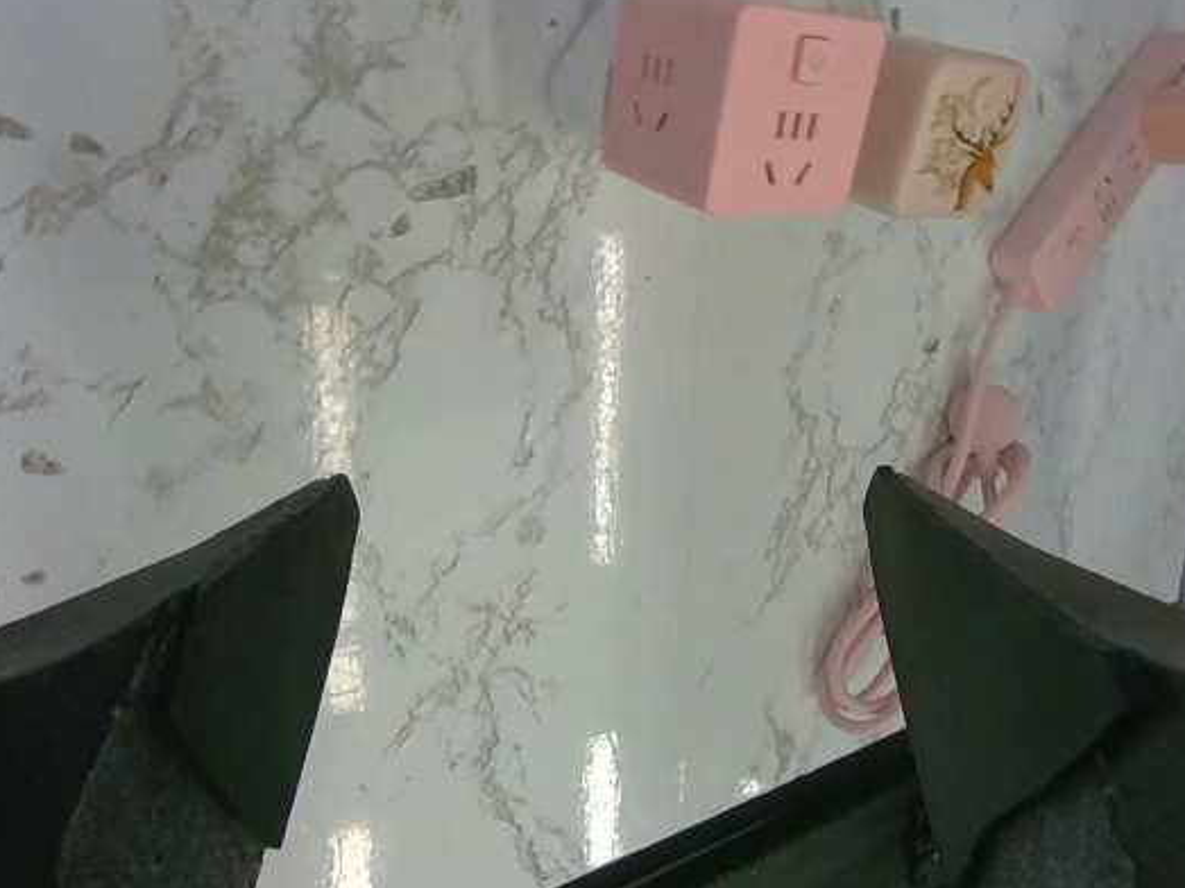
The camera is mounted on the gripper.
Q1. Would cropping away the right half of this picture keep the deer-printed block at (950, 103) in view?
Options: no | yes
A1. no

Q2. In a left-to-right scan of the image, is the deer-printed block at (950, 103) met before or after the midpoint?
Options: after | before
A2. after

